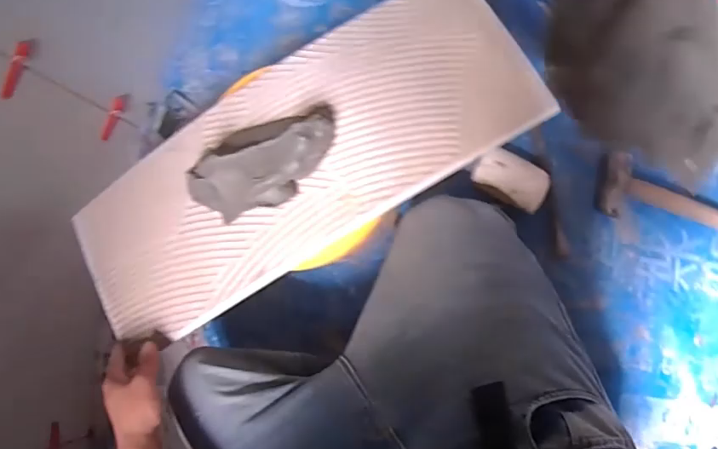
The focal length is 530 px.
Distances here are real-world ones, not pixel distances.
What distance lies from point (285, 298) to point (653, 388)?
585 mm

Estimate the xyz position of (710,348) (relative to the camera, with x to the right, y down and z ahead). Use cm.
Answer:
(54.0, 19.4, 66.5)

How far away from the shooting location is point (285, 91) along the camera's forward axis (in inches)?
23.28

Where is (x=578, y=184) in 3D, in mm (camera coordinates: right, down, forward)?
(329, -63, 738)

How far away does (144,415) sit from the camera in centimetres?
48.1

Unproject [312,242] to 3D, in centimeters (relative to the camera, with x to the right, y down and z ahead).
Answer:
(-5.0, 1.9, 56.4)

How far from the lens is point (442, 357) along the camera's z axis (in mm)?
512

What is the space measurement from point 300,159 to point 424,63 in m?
0.173

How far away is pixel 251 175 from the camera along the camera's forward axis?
0.524 metres

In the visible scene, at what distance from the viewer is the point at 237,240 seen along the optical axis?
0.577 meters

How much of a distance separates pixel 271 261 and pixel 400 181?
16.4 centimetres

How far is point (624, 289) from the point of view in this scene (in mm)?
709

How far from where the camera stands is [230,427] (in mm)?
522

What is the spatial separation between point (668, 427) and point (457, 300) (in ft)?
1.484

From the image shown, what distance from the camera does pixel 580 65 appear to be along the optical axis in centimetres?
28.3

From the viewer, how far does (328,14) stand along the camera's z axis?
88.4 cm

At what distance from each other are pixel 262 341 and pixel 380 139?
391 mm
